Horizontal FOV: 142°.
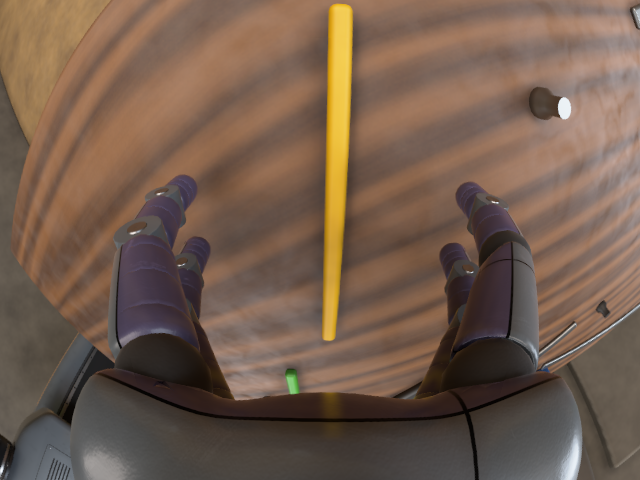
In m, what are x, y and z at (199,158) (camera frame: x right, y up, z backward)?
(-0.086, 0.058, -0.164)

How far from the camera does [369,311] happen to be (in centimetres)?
24.1

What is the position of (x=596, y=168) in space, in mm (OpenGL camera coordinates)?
(280, 72, -144)

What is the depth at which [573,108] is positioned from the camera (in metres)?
0.121

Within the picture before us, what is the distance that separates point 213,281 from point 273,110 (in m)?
0.161

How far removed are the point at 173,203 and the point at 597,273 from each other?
494mm

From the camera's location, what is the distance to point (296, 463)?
2.0 cm

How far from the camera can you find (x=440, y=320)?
0.250 meters

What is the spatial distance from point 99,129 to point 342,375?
386mm

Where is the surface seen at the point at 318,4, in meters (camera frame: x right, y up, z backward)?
(-0.001, 0.141, -0.109)

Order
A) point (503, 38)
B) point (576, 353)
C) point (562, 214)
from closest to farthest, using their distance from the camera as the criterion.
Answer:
point (503, 38) < point (562, 214) < point (576, 353)

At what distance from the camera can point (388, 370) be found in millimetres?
306

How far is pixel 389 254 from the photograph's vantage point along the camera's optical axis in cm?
20.4

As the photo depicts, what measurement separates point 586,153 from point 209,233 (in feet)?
1.166

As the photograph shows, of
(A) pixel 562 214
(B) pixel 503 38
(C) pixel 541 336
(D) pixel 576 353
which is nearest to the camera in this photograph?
(B) pixel 503 38

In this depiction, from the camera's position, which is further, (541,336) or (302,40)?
(541,336)

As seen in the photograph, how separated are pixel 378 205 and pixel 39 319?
1590mm

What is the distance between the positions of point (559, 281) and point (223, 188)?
386 millimetres

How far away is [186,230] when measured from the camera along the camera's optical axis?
0.196 metres

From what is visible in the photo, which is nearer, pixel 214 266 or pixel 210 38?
pixel 210 38

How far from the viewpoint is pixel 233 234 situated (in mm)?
197

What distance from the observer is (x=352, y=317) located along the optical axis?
0.246 meters

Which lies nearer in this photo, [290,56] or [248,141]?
[290,56]
